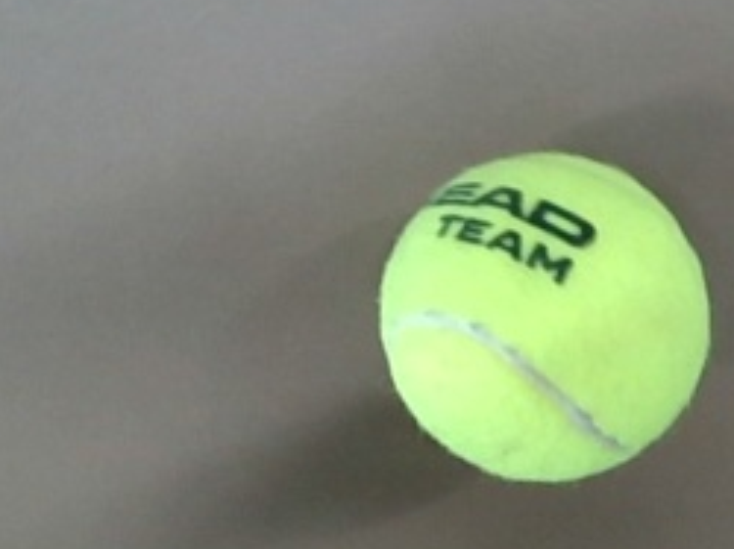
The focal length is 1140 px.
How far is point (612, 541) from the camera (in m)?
0.272
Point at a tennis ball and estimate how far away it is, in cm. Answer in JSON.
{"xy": [547, 318], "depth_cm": 20.4}
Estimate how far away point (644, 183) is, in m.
0.256
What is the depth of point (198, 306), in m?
0.256
